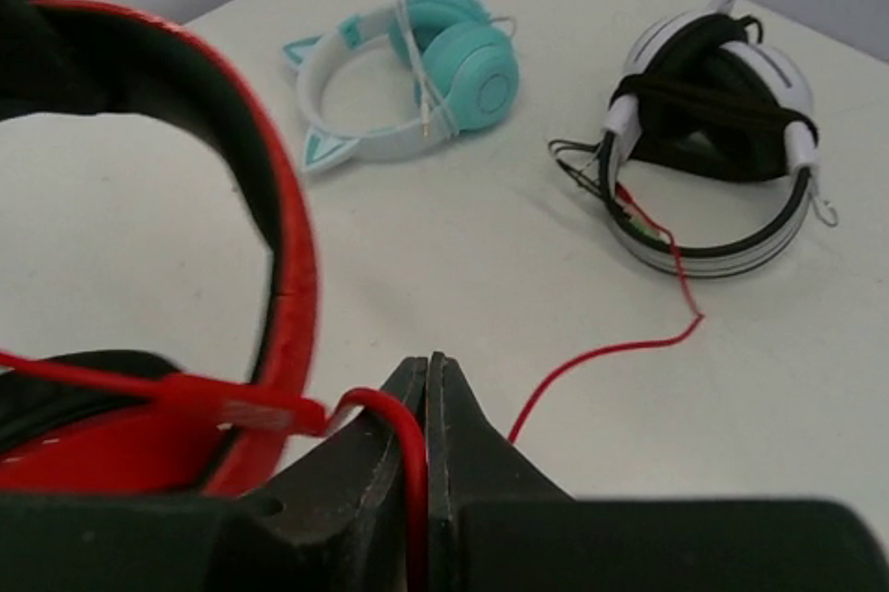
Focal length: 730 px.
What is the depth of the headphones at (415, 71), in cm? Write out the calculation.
Real size ~ 17.9 cm
Endpoints: (303, 116), (508, 35)
Apparent size = sqrt((508 - 303)**2 + (116 - 35)**2) = 220 px
Depth = focal length * real size / apparent size = 730 * 17.9 / 220 = 59.4 cm
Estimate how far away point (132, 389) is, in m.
0.149
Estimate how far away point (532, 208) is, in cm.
55.1
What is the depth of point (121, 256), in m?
0.555
